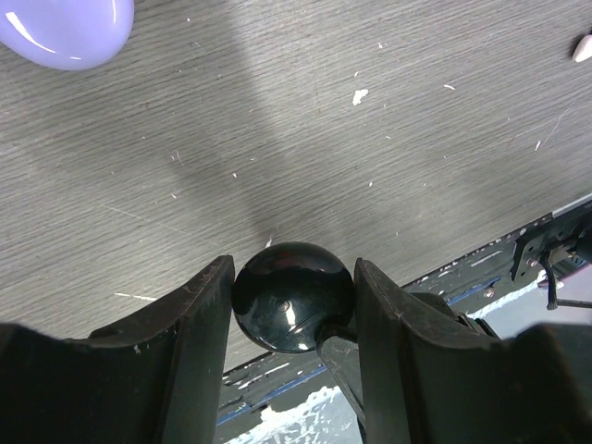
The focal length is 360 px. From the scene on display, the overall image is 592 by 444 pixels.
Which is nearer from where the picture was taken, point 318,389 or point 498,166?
point 498,166

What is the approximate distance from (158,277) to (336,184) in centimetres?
12.5

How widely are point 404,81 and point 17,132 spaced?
0.638 feet

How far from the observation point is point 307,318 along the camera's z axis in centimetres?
13.7

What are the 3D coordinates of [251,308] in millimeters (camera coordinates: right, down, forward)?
(-17, 32, 136)

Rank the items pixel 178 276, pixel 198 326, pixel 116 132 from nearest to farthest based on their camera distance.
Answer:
pixel 198 326 < pixel 116 132 < pixel 178 276

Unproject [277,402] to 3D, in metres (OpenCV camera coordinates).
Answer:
(-0.019, 0.177, 0.358)

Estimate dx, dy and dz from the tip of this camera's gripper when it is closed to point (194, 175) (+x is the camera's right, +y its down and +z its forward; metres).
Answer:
(-0.052, -0.043, 0.043)

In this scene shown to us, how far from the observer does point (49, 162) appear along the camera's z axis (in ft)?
0.528

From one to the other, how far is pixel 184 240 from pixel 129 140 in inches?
2.64

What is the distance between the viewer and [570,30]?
9.31 inches

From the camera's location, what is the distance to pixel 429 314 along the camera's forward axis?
8.8 centimetres

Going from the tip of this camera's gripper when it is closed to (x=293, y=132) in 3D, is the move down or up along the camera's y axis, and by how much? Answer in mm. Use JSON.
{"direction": "up", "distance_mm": 67}

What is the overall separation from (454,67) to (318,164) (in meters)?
0.101

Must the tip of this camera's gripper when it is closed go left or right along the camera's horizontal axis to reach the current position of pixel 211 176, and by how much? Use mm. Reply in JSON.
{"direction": "left", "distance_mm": 44}

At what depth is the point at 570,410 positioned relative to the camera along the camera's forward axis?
33 mm

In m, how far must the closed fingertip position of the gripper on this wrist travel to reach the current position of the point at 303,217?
0.093

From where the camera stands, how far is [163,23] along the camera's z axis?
0.487 feet

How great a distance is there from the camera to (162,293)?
0.229 meters

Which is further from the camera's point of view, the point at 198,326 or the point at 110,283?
the point at 110,283

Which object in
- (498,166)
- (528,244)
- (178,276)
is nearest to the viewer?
(178,276)

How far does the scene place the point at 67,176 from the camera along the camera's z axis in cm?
16.7

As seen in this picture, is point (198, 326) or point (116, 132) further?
point (116, 132)

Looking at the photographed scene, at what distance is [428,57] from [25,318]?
27.2 cm

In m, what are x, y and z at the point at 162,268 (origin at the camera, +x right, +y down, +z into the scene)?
(-0.081, 0.027, 0.218)

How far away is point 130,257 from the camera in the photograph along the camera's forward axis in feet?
0.673
